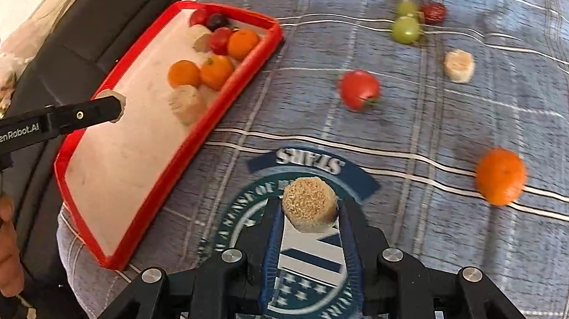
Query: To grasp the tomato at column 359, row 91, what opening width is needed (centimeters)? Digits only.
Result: 3.1
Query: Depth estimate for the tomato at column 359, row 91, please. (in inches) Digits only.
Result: 7.6
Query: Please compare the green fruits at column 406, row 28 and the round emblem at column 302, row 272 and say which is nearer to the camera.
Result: round emblem
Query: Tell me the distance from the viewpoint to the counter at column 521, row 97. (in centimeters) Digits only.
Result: 17.4
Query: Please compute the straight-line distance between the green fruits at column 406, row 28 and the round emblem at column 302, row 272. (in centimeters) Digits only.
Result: 21.9
